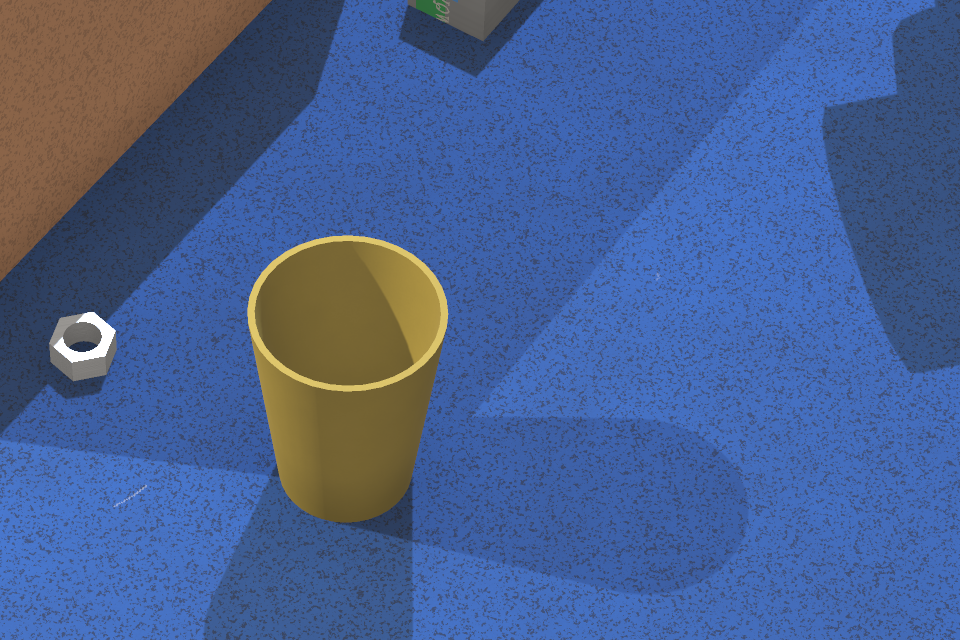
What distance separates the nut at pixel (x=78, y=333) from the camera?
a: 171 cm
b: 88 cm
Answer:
a
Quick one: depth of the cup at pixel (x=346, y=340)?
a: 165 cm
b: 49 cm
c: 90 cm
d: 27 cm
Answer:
a
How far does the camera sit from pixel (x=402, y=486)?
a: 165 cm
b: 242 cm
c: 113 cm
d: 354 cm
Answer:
a
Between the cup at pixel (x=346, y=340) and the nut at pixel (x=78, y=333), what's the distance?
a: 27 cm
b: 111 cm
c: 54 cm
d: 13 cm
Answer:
d
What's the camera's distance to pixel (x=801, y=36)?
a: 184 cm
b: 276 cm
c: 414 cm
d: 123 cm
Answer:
a
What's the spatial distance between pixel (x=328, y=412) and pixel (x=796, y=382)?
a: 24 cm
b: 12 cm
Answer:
a
